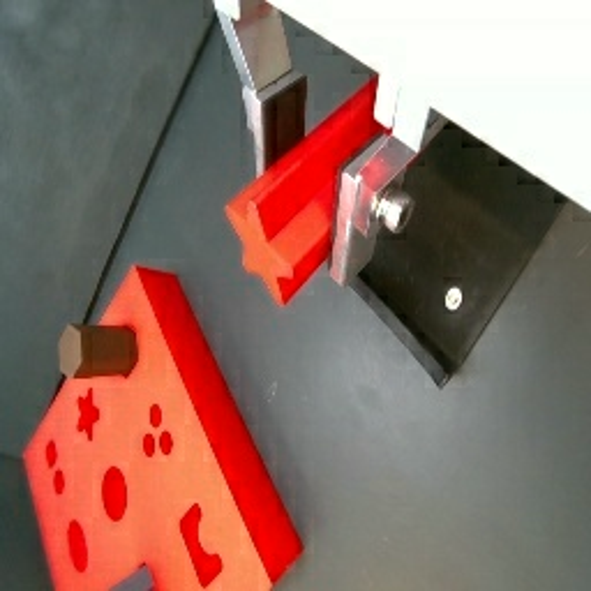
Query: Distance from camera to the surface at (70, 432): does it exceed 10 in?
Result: Yep.
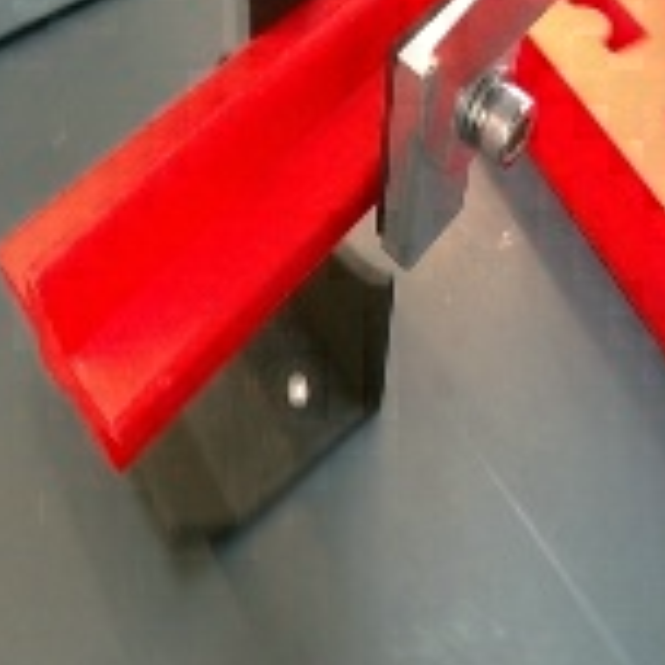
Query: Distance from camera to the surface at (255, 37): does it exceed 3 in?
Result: Yep.
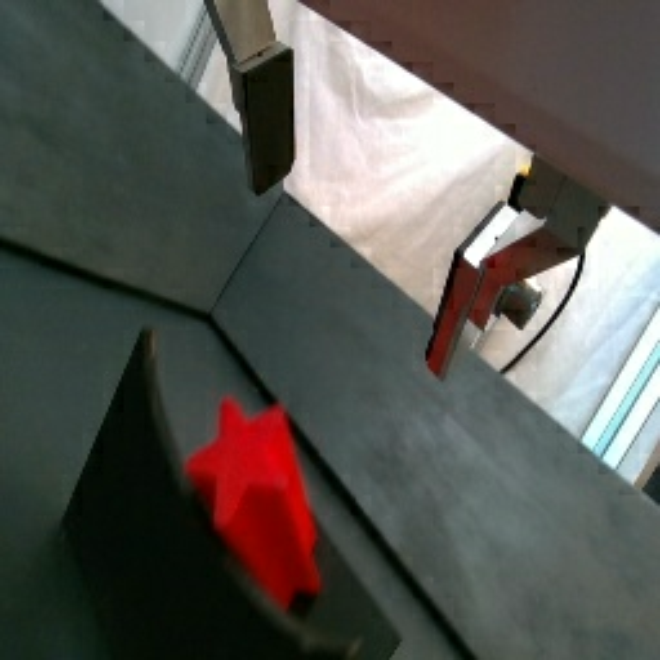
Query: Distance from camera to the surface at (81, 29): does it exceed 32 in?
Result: Nope.
